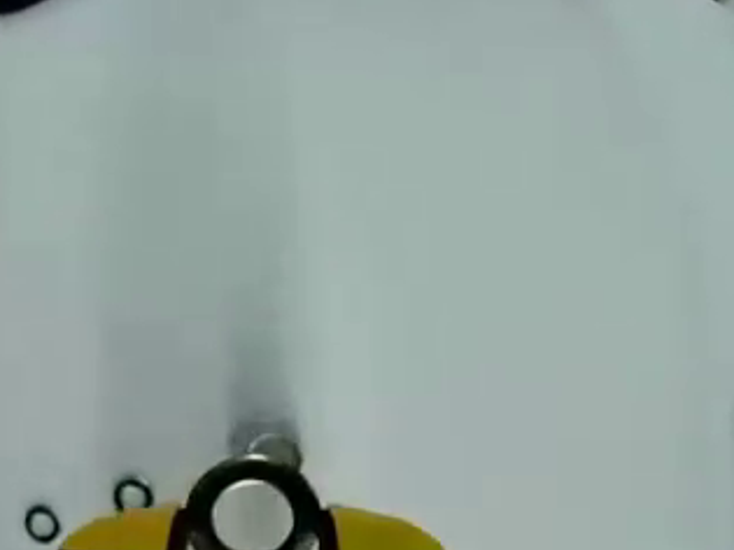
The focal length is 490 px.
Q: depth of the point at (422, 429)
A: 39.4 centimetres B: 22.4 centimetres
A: B
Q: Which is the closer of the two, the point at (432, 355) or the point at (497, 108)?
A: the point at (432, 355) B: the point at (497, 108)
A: A
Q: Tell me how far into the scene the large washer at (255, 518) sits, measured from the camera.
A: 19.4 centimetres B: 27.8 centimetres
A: A
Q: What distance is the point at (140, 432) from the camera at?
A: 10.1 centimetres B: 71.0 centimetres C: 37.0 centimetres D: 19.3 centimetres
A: D
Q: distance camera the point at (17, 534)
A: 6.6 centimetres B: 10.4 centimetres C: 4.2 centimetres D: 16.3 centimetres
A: D
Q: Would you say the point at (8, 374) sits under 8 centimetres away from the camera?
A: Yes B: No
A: B
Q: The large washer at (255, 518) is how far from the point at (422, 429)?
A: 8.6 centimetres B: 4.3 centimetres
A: A
